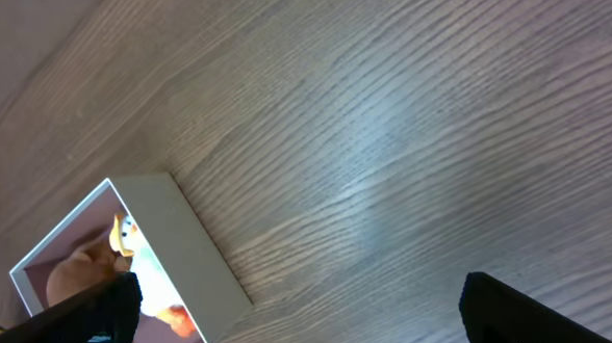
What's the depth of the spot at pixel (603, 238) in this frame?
The camera is 28.4 cm from the spot at pixel (603, 238).
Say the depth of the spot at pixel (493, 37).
Maybe 30.0 cm.
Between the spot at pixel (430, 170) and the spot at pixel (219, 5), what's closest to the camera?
The spot at pixel (430, 170) sits closer.
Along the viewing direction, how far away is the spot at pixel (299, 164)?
The camera is 36.1 cm from the spot at pixel (299, 164).
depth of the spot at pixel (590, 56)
About 28.0 cm from the camera.
